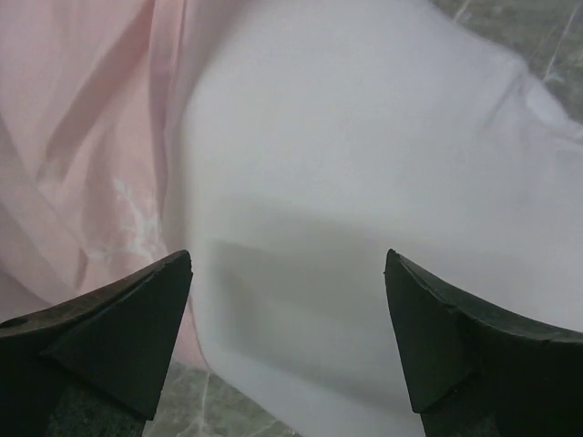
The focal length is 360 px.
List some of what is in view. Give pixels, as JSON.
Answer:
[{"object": "pillow", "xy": [365, 182]}, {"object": "pillowcase", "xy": [83, 137]}]

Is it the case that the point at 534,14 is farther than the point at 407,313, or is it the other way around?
the point at 534,14

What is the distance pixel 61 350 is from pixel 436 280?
3.88 inches

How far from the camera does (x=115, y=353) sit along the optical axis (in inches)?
3.55

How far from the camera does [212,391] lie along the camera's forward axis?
35.0 centimetres

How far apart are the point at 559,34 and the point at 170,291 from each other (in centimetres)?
49.4

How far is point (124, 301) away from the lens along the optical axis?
0.094 m

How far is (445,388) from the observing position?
87mm

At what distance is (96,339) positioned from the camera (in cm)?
8.1

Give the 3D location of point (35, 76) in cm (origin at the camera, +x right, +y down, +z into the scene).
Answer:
(-17.5, -9.4, 23.6)

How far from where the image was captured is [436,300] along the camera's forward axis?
93 millimetres

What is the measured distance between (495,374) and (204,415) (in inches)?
13.86

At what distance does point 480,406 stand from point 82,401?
0.084 metres

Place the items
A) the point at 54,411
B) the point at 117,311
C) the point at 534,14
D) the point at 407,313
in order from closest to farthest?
the point at 54,411, the point at 117,311, the point at 407,313, the point at 534,14

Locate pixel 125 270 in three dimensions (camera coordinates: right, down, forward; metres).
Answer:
(-0.117, 0.036, 0.239)

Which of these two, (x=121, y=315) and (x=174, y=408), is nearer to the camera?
(x=121, y=315)

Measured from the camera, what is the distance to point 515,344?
6.1 cm

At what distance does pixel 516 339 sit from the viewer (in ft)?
0.208
